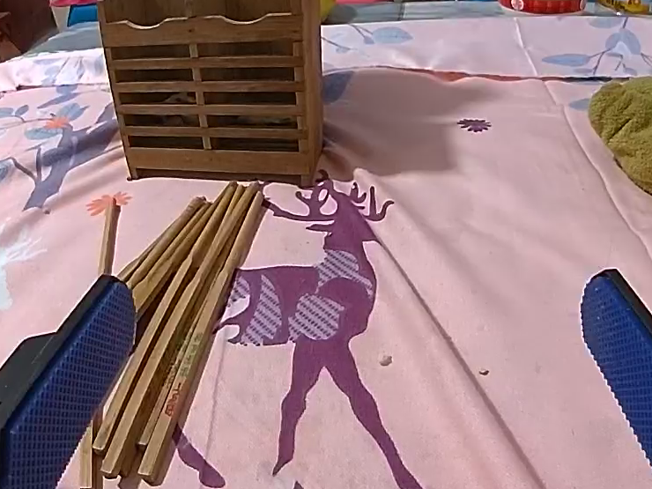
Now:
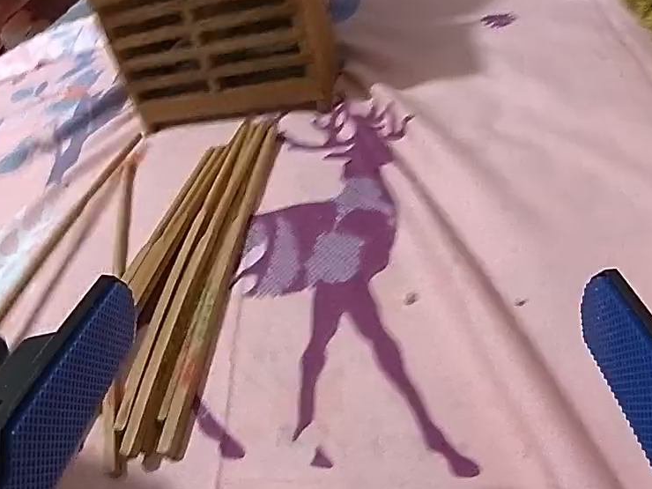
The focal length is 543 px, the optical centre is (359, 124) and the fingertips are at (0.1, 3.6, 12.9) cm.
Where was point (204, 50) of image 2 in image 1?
[204, 110]
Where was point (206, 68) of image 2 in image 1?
[203, 126]
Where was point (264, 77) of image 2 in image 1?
[257, 145]
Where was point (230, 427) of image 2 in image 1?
[210, 458]
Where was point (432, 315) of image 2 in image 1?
[405, 377]
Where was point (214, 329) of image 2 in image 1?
[197, 368]
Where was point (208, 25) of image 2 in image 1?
[212, 87]
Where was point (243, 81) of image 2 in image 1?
[235, 145]
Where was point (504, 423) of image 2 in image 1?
[468, 472]
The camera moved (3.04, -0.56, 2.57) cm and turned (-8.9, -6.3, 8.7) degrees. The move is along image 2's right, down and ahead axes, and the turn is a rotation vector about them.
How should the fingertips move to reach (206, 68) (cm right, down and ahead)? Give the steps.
In image 1: (203, 126)
Lens distortion: small
Corrected for the turn = (203, 126) rotated by (8.9, 6.3, -8.7) degrees = (260, 61)
Shift in x = 260 - 206 = 54 px
Pixels from centre = 260 - 359 = -99 px
Depth = (focal length × move right - pixels from centre × move ahead) / shift = (543 × 3.04 - (-99) × 2.57) / 54 = (1650.72 - (-254.43)) / 54 = 1905.15 / 54 = 35.3 cm
Right of the camera ≈ -10.2 cm
Down from the camera ≈ -3.7 cm
From the fingertips = (right, down, depth) - fingertips = (-10.2, -3.7, 35.3) - (0.1, 3.6, 12.9) = (-10.3, -7.3, 22.4) cm
Between the fingers? no
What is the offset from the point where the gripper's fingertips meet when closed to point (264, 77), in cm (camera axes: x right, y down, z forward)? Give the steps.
In image 1: (257, 145)
Lens distortion: small
Corrected for the turn = (257, 145) rotated by (8.9, 6.3, -8.7) degrees = (315, 71)
Shift in x = 315 - 264 = 51 px
Pixels from centre = 315 - 359 = -44 px
Depth = (focal length × move right - pixels from centre × move ahead) / shift = (543 × 3.04 - (-44) × 2.57) / 51 = (1650.72 - (-113.08)) / 51 = 1763.8 / 51 = 34.6 cm
Right of the camera = (x - centre x) × depth / focal length = (264 - 359) × 34.6 / 543 = -6.1 cm
Down from the camera = (y - centre y) × depth / focal length = (77 - 124) × 34.6 / 543 = -3.0 cm
From the fingertips = (right, down, depth) - fingertips = (-6.1, -3.0, 34.6) - (0.1, 3.6, 12.9) = (-6.2, -6.6, 21.7) cm
Between the fingers? no
